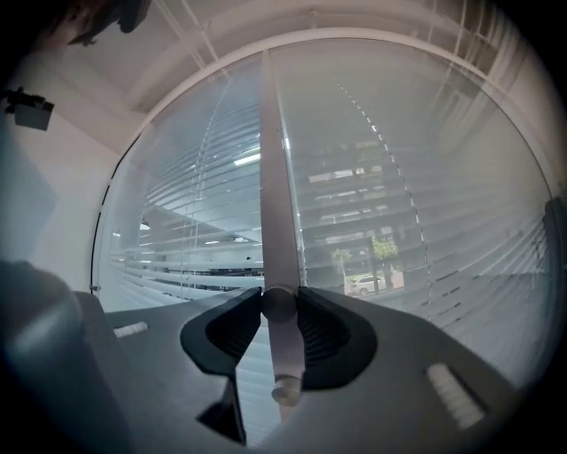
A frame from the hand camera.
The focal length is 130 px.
Q: What is the depth value of the surface at (273, 280) in cm? A rough figure will do. Digits only.
A: 11
Q: What's the distance to the surface at (309, 307) from the camera position in cm? A rough figure will do. Digits only.
A: 8
Q: Based on this photo, what's the distance between the surface at (273, 280) and the surface at (273, 341) in cm? A rough figure will do. Digits only.
A: 6
Q: What distance separates the smooth knob near (277, 301) from the camera in cm? A rough figure will do. Digits only.
A: 10
Q: Determine whether the surface at (236, 311) or the surface at (268, 110) is closer to the camera.
A: surface at (236, 311)
Q: Need to know the nearer one: the surface at (260, 310) or the surface at (217, 298).
A: surface at (217, 298)
